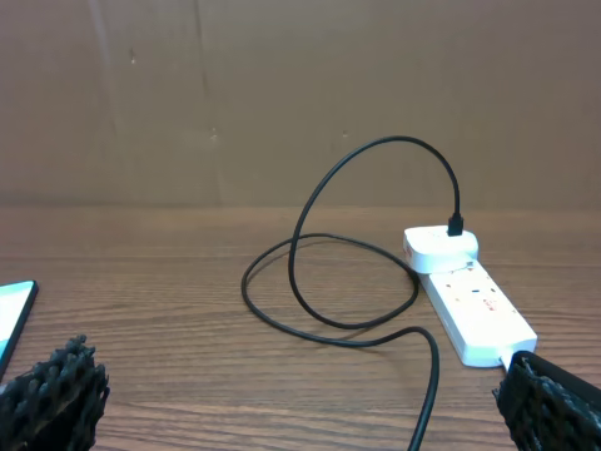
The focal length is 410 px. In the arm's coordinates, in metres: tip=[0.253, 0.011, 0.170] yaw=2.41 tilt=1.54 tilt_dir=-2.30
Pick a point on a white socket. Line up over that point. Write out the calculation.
White socket: pixel (471, 298)
Where the gripper would land: below the image
Gap right in the image ~ 0.143 m
Gap up in the image ~ 0.234 m
Image right, in the arm's axes = (cos(yaw), sin(yaw)) = (cos(2.41), sin(2.41)) = (-0.744, 0.668)
Image up, in the arm's axes = (-sin(yaw), cos(yaw)) = (-0.668, -0.744)
Move = gap right * image right + gap up * image up = 0.143 * (-0.744, 0.668) + 0.234 * (-0.668, -0.744) = (-0.263, -0.079) m
New position = tip + move = (0.253, 0.011) + (-0.263, -0.079) = (-0.010, -0.068) m
Distance to move = sqrt((-0.263)**2 + (-0.079)**2) = 0.275 m
Lined up before moving (within 0.02 m)? 0.275 >= 0.02, so no
